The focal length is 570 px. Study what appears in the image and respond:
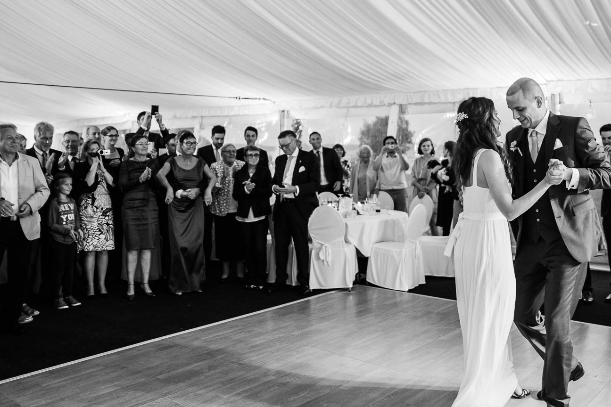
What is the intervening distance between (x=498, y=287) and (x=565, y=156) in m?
0.69

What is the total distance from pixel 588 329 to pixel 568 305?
2162 mm

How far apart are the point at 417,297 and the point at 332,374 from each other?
89.1 inches

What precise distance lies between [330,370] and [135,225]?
3025 millimetres

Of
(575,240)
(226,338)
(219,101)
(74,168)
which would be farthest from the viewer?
(219,101)

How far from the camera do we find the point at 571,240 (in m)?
2.57

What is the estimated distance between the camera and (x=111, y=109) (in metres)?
13.9

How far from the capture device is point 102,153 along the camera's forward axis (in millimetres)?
5999

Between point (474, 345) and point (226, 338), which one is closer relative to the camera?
point (474, 345)

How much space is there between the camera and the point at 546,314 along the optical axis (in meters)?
2.63

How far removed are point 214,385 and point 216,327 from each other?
1283mm

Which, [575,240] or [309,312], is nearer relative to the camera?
[575,240]

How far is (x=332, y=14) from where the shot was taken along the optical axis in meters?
6.71

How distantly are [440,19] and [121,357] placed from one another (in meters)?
4.76

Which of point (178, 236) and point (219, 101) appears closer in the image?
point (178, 236)

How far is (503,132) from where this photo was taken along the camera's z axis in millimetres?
9069

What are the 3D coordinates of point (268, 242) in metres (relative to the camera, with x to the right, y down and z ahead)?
(-0.47, 0.50, 7.31)

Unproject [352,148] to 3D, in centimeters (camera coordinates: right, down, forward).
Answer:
(89, -102, 1058)

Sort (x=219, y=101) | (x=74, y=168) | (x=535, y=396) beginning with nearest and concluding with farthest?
(x=535, y=396) → (x=74, y=168) → (x=219, y=101)

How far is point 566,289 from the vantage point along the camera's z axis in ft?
8.54

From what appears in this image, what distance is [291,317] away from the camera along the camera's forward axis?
4986 millimetres

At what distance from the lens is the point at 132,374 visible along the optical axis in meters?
3.66

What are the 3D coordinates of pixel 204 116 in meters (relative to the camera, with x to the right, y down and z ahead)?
(-2.18, -1.90, 12.71)
